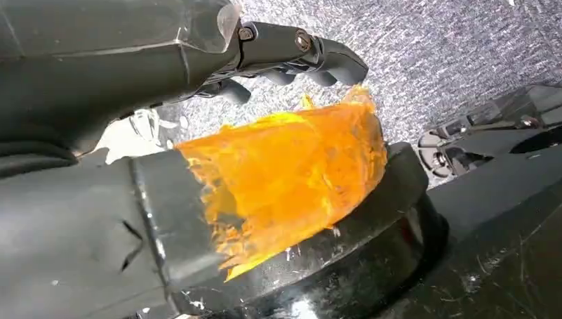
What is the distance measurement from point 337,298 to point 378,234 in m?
0.02

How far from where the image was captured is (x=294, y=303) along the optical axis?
3.26 inches

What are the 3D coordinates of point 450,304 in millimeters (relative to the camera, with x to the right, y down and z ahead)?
(47, 40, 80)

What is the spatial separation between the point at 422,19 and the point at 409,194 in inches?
19.96

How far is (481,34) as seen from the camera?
1.462ft

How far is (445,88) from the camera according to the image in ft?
1.62

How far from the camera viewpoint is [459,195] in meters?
0.14

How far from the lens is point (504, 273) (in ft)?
0.28

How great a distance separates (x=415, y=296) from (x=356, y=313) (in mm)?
17

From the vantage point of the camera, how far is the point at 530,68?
0.42m

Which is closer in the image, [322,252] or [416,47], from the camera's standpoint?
[322,252]

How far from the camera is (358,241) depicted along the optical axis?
0.08 meters

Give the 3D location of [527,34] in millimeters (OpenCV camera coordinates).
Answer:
(348, -177, 412)

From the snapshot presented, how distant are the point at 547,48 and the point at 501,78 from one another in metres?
0.06

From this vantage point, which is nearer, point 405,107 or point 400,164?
point 400,164

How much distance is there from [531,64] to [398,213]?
0.49 meters

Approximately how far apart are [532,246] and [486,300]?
26 mm

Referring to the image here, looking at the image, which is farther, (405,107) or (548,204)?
(405,107)

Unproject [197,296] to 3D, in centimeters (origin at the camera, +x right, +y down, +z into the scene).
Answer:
(-2.5, 4.2, 9.1)

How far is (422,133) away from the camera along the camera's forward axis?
0.53m

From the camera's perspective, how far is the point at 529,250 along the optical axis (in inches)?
3.58
